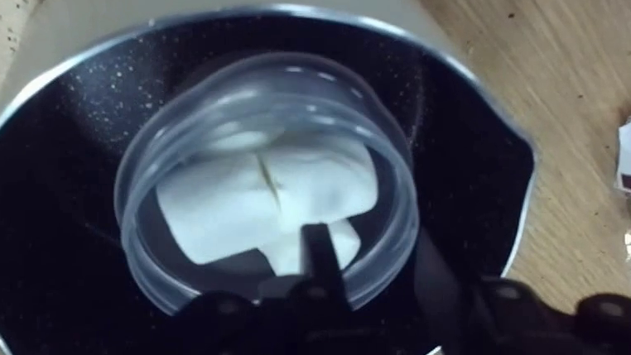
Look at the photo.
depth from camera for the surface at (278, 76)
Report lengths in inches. 6.8 inches
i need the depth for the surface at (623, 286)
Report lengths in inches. 13.9 inches
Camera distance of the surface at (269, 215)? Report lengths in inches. 7.0 inches
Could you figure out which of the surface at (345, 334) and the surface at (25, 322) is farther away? the surface at (25, 322)
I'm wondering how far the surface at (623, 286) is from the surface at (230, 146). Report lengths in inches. 10.9 inches
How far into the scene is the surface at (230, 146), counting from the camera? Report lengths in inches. 6.9 inches
